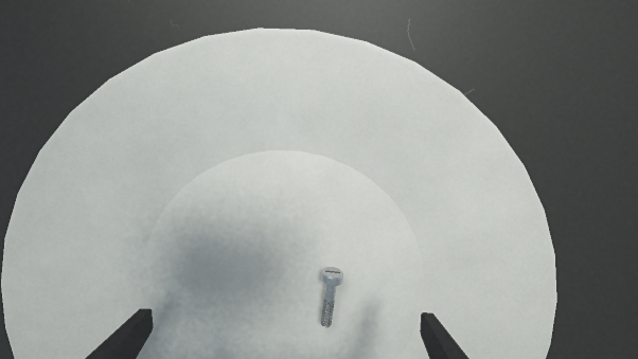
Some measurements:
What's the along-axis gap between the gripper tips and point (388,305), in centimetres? Around 5.1 cm
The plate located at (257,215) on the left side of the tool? Yep
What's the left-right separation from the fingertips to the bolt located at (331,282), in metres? Right by 0.019 m
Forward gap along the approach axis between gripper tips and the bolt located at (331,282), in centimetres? Around 3.9 cm
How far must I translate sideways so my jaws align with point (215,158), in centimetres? Left by 3.9 cm
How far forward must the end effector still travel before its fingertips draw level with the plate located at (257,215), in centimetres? Around 5.1 cm
